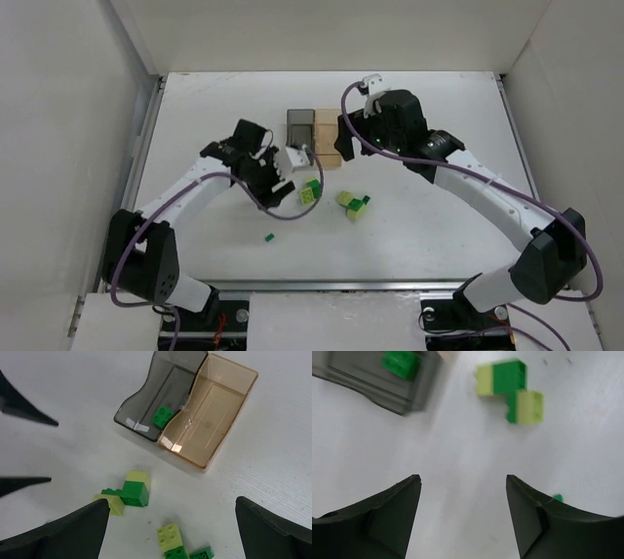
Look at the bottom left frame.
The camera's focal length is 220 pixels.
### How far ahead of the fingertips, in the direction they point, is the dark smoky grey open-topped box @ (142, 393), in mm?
255 mm

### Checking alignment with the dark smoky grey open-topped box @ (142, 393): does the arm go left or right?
left

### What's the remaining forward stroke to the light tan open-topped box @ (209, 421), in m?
0.226 m

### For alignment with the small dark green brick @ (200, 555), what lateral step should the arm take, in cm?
right by 3.8 cm

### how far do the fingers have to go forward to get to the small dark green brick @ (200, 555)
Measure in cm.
3.7 cm

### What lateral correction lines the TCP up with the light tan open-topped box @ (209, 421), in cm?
right by 5.7 cm

